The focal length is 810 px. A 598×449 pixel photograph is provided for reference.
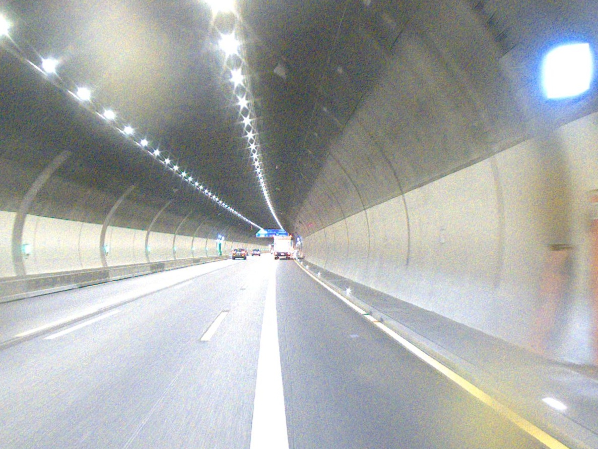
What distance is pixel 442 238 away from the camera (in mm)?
19584

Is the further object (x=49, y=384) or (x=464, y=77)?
(x=464, y=77)

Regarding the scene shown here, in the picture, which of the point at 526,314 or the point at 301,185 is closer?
the point at 526,314

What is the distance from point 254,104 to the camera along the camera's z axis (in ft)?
115

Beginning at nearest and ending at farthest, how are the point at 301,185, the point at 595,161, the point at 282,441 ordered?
the point at 282,441 → the point at 595,161 → the point at 301,185

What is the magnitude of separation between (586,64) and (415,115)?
31.2 feet

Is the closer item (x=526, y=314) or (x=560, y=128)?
(x=560, y=128)

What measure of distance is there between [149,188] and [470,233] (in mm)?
51849

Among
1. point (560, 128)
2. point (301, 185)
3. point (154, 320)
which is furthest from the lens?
point (301, 185)

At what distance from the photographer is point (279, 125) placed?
37917mm

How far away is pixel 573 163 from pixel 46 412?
7.27m

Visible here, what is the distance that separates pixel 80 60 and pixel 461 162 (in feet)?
55.6

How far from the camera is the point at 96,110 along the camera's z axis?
120ft

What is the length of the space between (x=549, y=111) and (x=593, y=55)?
2084 mm

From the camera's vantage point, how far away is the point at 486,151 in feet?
48.2

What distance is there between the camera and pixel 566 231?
11051 mm

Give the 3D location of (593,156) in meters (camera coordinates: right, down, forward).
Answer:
(3.67, -0.81, 10.22)

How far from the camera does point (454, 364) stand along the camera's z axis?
11.0m

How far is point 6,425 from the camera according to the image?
7022 mm

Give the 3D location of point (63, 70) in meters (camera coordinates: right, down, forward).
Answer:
(-8.47, -5.26, 29.28)

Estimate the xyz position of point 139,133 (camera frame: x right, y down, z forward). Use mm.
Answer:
(-8973, -4820, 45675)

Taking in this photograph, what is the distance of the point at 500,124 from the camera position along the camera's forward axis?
1345cm

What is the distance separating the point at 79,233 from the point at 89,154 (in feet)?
36.2
